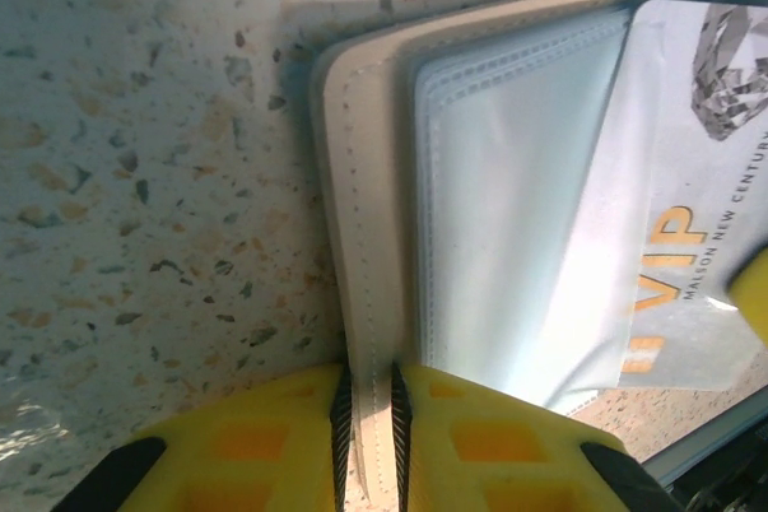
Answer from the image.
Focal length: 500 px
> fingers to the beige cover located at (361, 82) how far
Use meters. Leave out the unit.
0.058
